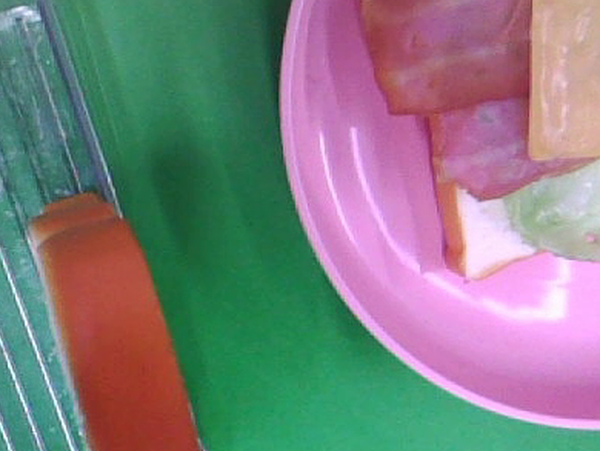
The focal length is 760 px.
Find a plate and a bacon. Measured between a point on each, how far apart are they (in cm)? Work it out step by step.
Plate: at (553, 340), depth ≈ 26.4 cm
Bacon: at (477, 140), depth ≈ 23.3 cm
Difference in the image plane ≈ 7.2 cm
Depth difference = 26.4 - 23.3 = 3.1 cm
Straight-line distance = √(difference in the image plane² + depth difference²) = √(7.2² + 3.1²) = 7.8 cm
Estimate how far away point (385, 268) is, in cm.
25.9
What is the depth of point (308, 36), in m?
0.240
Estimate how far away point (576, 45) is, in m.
0.229
